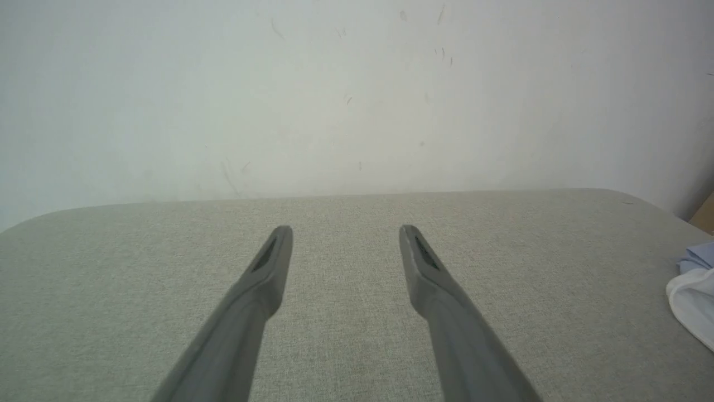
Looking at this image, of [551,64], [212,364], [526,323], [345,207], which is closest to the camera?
[212,364]

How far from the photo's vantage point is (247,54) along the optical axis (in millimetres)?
455

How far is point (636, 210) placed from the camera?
0.42 metres

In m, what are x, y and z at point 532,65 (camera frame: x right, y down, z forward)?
(0.344, -0.249, 0.522)

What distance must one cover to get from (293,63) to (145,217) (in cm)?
32.9

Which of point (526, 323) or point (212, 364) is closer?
point (212, 364)

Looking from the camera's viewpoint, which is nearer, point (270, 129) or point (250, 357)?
point (250, 357)

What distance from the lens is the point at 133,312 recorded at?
0.749ft

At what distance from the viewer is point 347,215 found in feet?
1.26

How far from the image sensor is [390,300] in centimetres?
24.8

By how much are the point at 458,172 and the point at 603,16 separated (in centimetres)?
39.6

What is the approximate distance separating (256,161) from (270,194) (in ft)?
0.26

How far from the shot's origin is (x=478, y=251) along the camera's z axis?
0.32 m

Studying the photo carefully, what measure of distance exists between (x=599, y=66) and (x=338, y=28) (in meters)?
0.54

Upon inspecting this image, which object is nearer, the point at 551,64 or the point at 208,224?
the point at 208,224

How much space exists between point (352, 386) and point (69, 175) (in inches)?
26.64

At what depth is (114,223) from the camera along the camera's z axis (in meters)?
0.35

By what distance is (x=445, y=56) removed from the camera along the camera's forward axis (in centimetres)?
49.5

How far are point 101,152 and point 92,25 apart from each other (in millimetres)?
225

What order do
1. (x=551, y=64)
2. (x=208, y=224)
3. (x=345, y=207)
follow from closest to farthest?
(x=208, y=224) → (x=345, y=207) → (x=551, y=64)

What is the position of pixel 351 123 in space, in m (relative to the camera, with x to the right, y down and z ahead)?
(-0.008, -0.139, 0.540)

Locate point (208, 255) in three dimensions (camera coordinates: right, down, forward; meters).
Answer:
(-0.158, 0.067, 0.295)

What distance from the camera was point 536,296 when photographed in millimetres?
258
